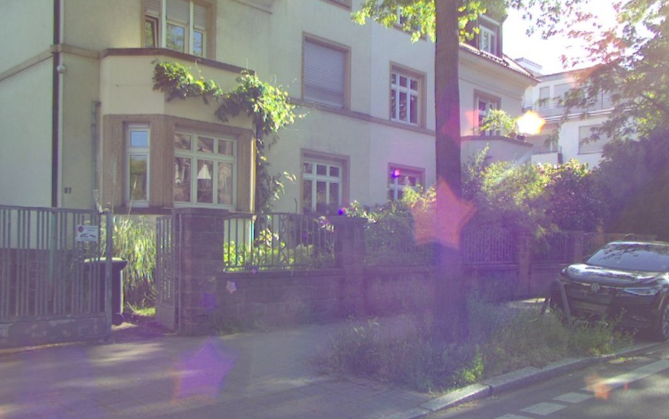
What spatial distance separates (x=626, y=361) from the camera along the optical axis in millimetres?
9039

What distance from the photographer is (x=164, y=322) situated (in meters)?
9.65

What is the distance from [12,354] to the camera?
712 centimetres

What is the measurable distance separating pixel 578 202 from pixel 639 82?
21.0 feet

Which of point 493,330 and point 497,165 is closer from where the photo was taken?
point 493,330

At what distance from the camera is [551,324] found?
10137 mm

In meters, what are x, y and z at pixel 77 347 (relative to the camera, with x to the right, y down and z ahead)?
(-3.14, 1.62, 7.54)

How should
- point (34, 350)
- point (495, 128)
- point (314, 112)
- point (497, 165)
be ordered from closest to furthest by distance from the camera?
point (34, 350), point (314, 112), point (497, 165), point (495, 128)

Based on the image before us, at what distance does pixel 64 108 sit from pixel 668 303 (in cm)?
1169

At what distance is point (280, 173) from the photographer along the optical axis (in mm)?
17171

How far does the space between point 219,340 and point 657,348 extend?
6.69 m

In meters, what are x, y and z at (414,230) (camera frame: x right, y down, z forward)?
(1.65, 0.42, 13.58)

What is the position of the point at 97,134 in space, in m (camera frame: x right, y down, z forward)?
(-5.05, -1.54, 13.30)

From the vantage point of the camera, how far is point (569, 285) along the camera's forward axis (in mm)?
10101

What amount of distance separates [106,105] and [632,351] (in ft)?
34.8

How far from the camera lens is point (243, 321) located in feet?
31.8

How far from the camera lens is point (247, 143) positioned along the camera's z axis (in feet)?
48.7

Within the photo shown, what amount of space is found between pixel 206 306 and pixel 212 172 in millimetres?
9181

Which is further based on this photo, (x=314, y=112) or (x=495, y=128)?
(x=495, y=128)

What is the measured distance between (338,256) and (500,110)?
14085mm

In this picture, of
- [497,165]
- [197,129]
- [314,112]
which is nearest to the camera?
[197,129]

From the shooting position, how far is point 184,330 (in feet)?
29.4

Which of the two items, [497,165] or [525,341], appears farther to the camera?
[497,165]
